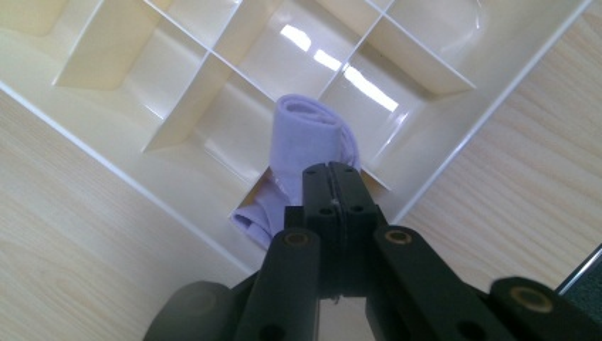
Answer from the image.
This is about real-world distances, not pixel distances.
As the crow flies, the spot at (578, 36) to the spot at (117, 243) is 334 mm.
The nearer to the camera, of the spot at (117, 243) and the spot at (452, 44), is the spot at (452, 44).
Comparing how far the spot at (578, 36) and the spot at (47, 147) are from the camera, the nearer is the spot at (578, 36).
